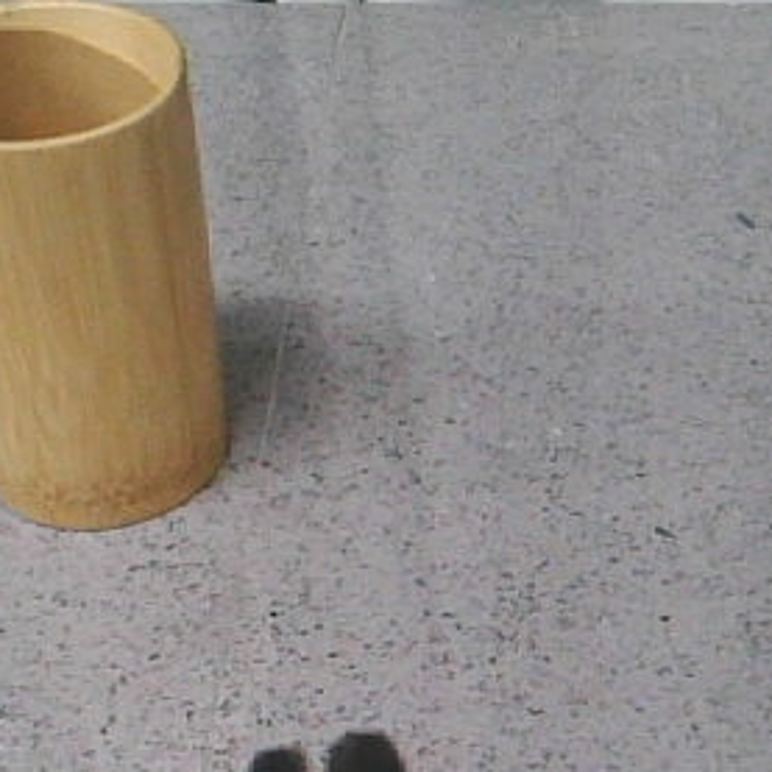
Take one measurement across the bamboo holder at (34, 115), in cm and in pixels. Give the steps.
Physical size ≈ 14.8 cm
Edge pixels: (6, 5), (159, 512)
Size in the image = √((159 - 6)² + (512 - 5)²) = 530 px
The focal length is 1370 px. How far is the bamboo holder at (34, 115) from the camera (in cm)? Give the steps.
Distance from the camera = focal length × physical size / size in the image = 1370 × 14.8 / 530 = 38.3 cm
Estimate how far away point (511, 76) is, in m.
0.610
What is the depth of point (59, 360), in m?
0.361
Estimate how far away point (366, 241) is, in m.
0.521
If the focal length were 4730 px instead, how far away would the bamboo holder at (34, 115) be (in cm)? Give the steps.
Distance from the camera = focal length × physical size / size in the image = 4730 × 14.8 / 530 = 132.1 cm
